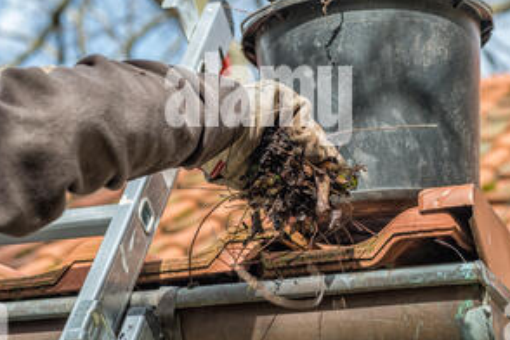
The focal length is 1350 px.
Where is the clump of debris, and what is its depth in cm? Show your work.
Pixel: (297, 189)
Edges: (252, 160), (344, 224)
Size in pixels = sqrt((344 - 252)**2 + (224 - 160)**2) = 112 px
Real size ~ 12.4 cm
Distance = focal length * real size / size in pixels = 1350 * 12.4 / 112 = 149.5 cm
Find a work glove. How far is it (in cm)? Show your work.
Pixel: (259, 120)
Edges: (203, 170), (311, 110)
Size in pixels = sqrt((311 - 203)**2 + (170 - 110)**2) = 124 px
Real size ~ 13.4 cm
Distance = focal length * real size / size in pixels = 1350 * 13.4 / 124 = 145.9 cm
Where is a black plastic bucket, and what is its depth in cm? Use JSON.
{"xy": [387, 77], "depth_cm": 164.6}
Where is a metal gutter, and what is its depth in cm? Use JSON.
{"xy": [335, 323], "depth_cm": 144.7}
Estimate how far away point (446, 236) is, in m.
1.42
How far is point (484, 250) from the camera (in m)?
1.42
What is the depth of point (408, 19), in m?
1.66
